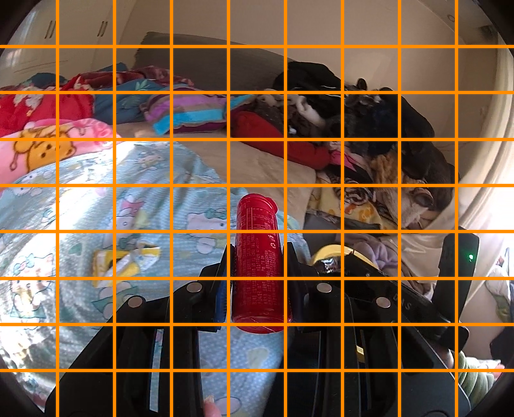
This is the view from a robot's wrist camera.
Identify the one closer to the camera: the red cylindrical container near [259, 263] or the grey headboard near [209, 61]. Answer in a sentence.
Of the red cylindrical container near [259, 263] and the grey headboard near [209, 61], nearest the camera position is the red cylindrical container.
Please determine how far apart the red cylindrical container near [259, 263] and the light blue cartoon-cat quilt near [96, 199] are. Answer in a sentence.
distance from the red cylindrical container near [259, 263] to the light blue cartoon-cat quilt near [96, 199] is roughly 14 inches
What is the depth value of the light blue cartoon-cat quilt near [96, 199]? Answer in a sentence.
The light blue cartoon-cat quilt near [96, 199] sits 11 inches from the camera.
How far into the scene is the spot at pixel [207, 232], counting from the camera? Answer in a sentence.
The spot at pixel [207, 232] lies at roughly 14 inches from the camera.
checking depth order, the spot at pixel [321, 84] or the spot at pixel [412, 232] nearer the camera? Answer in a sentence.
In the comparison between the spot at pixel [321, 84] and the spot at pixel [412, 232], the closer to the camera is the spot at pixel [412, 232].
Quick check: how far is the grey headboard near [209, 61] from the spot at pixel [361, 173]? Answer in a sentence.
Taking depth into account, the grey headboard near [209, 61] and the spot at pixel [361, 173] are 57 inches apart.
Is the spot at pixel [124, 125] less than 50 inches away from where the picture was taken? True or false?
True.
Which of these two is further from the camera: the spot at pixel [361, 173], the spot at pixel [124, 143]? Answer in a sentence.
Comparing how far the spot at pixel [361, 173] and the spot at pixel [124, 143] are from the camera, the farther is the spot at pixel [361, 173].
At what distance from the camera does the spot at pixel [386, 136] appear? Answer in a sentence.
The camera is separated from the spot at pixel [386, 136] by 31 inches.
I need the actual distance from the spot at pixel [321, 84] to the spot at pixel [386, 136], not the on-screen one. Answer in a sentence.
distance from the spot at pixel [321, 84] to the spot at pixel [386, 136] is roughly 19 inches
